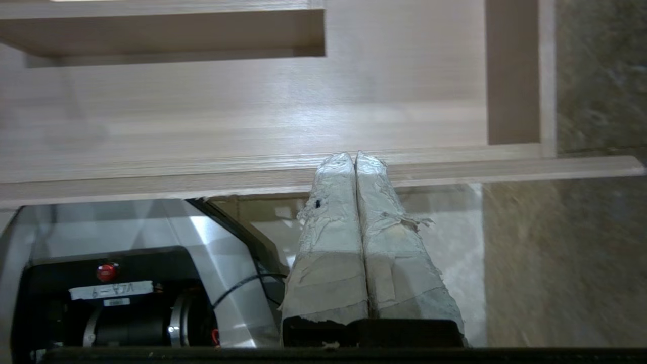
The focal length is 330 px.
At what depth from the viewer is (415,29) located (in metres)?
0.49

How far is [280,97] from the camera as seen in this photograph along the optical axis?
19.37 inches

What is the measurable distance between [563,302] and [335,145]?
0.47m

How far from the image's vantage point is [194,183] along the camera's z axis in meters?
0.30

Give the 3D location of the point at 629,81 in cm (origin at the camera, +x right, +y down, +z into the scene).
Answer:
(38.6, -13.2, 40.6)

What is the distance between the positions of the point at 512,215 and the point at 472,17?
0.40 meters

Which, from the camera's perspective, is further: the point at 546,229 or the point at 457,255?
the point at 457,255

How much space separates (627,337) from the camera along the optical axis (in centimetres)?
43.4

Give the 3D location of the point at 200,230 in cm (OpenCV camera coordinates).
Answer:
(-19.6, 7.2, 51.1)

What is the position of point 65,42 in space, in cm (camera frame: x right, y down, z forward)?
(-34.5, -19.0, 42.5)

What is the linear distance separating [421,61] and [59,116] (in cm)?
55.3

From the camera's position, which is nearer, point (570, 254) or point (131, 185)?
point (131, 185)

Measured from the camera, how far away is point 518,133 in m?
0.43

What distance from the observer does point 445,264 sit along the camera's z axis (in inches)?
31.50

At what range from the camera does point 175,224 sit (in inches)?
19.85

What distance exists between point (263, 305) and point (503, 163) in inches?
16.64

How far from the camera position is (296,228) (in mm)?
756

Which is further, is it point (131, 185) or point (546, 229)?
point (546, 229)

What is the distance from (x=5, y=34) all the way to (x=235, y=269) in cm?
42.8

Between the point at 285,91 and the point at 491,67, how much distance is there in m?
0.31

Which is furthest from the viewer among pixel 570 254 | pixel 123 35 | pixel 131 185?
pixel 570 254

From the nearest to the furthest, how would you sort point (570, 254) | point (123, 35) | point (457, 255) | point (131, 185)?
point (131, 185) → point (123, 35) → point (570, 254) → point (457, 255)

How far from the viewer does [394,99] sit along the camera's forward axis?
0.50 metres
